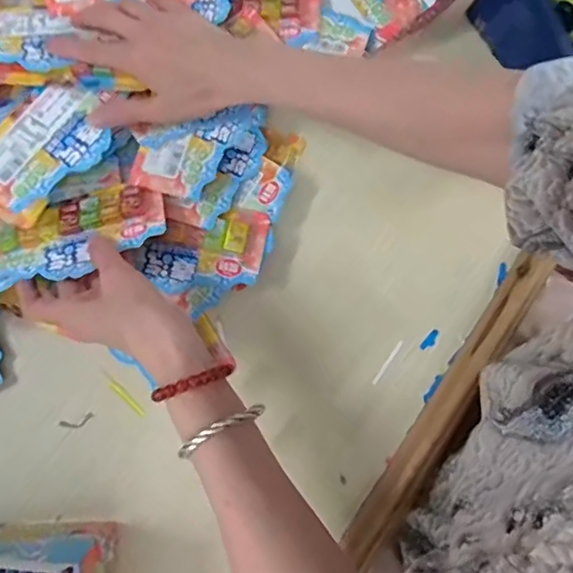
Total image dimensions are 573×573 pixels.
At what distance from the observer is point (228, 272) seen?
43.7 cm

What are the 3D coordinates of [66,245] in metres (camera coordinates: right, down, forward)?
(-0.172, -0.032, 0.414)

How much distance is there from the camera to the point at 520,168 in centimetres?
30.9

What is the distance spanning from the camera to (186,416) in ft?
1.147

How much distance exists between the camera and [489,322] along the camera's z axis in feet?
1.480

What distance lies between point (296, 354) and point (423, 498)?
0.147 m

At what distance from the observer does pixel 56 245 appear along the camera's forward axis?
41.4 centimetres

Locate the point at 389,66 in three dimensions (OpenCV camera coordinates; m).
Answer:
(0.072, -0.155, 0.374)

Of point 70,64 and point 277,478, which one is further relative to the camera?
point 70,64

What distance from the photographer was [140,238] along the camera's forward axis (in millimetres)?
406

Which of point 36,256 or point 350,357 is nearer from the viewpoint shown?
point 36,256

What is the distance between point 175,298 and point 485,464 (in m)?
0.251

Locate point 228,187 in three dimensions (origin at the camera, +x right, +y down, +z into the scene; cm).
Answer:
(-4.9, -8.3, 44.5)

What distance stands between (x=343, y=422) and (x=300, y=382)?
46mm

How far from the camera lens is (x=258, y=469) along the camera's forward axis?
1.163ft

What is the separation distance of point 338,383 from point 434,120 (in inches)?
8.70

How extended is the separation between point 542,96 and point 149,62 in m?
0.274

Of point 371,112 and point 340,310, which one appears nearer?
point 371,112

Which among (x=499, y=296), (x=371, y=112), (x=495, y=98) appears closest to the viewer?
(x=495, y=98)

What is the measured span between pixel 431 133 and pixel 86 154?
0.259 metres

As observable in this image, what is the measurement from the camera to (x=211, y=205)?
1.447 feet

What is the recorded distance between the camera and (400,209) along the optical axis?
466 millimetres

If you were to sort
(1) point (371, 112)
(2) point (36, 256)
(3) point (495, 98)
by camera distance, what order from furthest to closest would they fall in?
(2) point (36, 256) → (1) point (371, 112) → (3) point (495, 98)
